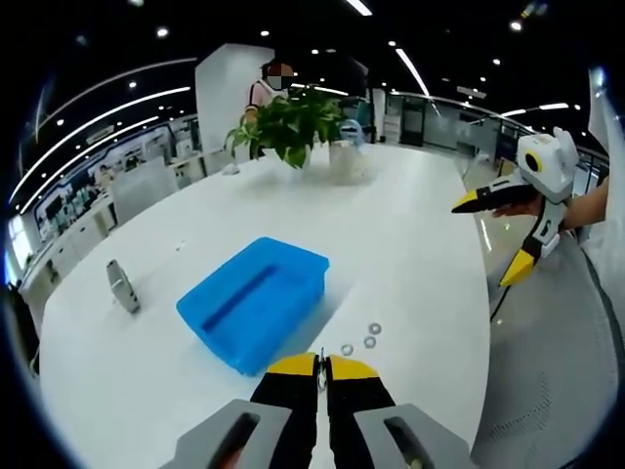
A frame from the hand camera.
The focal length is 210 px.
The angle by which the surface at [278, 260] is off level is 82 degrees.
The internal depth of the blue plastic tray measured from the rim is 5.1cm.
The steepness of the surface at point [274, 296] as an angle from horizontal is 1 degree.
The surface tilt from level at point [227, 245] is 0 degrees.
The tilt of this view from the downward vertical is 58 degrees.
